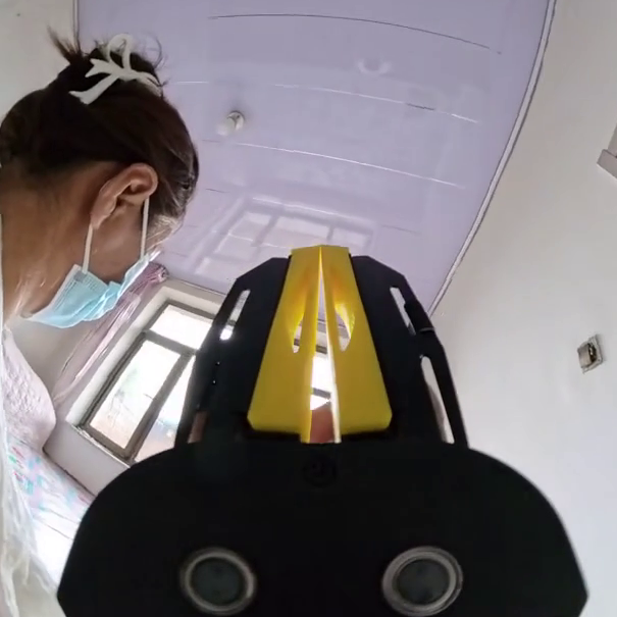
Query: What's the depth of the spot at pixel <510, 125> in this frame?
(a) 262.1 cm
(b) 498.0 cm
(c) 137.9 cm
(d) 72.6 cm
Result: (c)
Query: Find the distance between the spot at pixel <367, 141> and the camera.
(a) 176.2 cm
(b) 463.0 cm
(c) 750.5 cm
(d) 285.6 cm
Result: (a)
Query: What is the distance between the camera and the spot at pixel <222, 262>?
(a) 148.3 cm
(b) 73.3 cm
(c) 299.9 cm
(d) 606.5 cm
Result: (c)
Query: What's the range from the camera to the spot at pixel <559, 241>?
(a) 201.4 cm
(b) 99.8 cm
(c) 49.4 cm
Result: (b)
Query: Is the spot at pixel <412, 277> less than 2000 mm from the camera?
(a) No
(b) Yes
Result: (a)
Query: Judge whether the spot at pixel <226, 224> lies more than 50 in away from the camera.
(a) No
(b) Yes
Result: (b)
